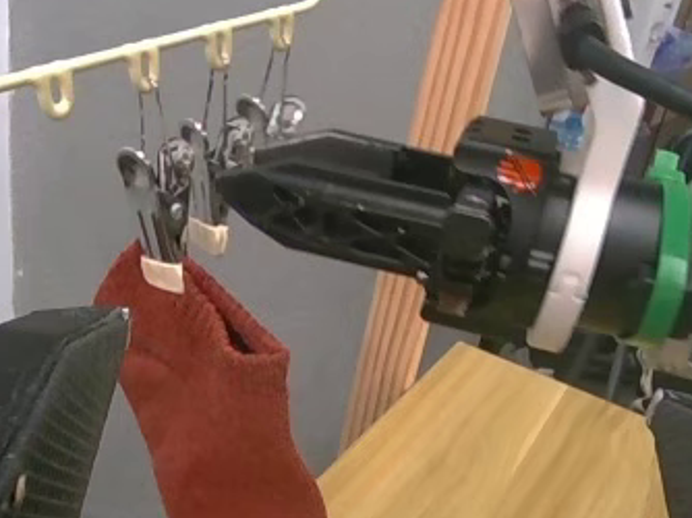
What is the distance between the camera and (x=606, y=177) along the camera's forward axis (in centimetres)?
22.3

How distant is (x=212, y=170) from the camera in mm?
230

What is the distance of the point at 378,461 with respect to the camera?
0.56 meters

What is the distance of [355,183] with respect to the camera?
231mm

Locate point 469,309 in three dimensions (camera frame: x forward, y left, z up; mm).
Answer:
(233, -35, -15)

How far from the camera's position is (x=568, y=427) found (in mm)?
614

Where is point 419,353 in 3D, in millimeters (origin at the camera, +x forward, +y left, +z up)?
(603, -54, -70)

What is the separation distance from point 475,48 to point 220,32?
0.873ft

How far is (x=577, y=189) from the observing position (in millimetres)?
225

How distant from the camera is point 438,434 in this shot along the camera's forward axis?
59.2 centimetres

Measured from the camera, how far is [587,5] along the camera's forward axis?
0.21 metres

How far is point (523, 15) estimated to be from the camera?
0.22 m

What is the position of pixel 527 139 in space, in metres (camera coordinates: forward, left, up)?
(0.238, -0.051, 0.034)

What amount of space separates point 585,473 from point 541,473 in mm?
31
